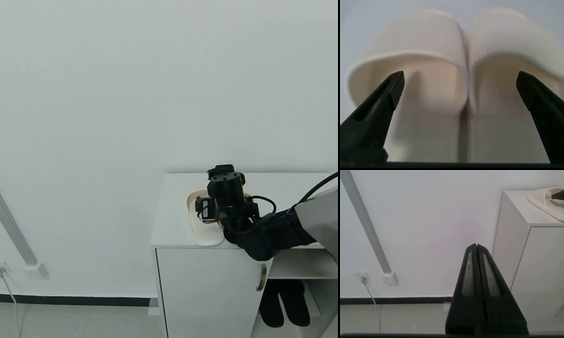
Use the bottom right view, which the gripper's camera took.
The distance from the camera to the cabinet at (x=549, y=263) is 39 cm.
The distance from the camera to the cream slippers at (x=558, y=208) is 34 cm.
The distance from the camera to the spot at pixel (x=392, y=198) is 55 cm.
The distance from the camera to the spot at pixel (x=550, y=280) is 44 cm.
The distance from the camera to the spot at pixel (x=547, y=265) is 40 cm.
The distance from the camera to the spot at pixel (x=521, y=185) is 52 cm.
